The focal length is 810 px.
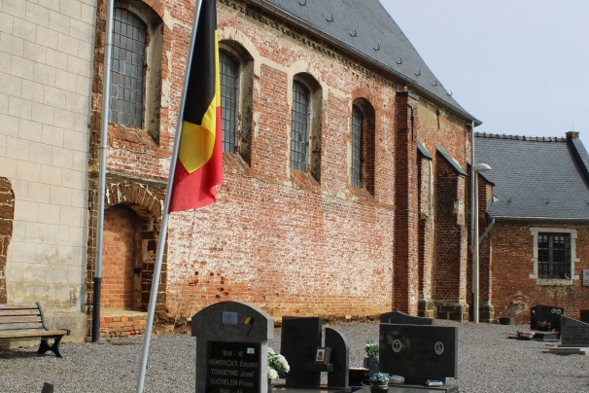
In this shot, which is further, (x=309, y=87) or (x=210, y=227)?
(x=309, y=87)

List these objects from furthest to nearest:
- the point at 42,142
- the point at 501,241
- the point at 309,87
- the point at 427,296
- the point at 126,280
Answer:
the point at 501,241 > the point at 427,296 > the point at 309,87 > the point at 126,280 > the point at 42,142

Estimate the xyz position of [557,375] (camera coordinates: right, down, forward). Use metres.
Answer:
(4.05, 2.77, 12.68)

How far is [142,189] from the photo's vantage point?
14257mm

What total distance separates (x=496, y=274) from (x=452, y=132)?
6317 millimetres

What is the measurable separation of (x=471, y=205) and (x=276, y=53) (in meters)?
12.7

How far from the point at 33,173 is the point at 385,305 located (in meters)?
13.2

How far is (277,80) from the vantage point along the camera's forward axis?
18.6m

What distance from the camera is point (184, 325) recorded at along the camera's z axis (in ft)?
50.3

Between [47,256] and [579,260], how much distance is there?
24314mm

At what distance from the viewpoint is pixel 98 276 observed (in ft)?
42.6

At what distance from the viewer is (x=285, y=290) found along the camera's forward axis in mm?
18605

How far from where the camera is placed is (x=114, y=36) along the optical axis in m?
14.5

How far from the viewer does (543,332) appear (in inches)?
811

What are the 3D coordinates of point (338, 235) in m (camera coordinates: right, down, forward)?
(1.12, 1.00, 20.80)

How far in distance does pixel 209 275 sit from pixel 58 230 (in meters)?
4.20

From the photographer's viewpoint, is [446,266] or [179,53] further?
[446,266]

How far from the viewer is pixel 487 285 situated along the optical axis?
97.7 feet

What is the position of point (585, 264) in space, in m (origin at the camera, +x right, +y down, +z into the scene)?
(11.15, 2.59, 31.58)

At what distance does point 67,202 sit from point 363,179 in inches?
460

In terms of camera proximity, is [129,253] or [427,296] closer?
[129,253]

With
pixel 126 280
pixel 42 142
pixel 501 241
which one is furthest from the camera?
pixel 501 241

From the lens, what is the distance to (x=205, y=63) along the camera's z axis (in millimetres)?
7440
